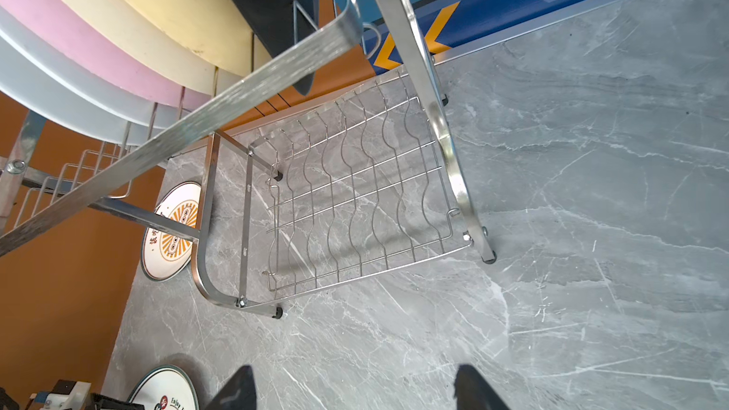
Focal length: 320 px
### So is the pink plate at <44, 6> closer to the fingertips, or the dish rack at <364, 182>?
Of the pink plate at <44, 6> and the dish rack at <364, 182>, the fingers are closer to the pink plate.

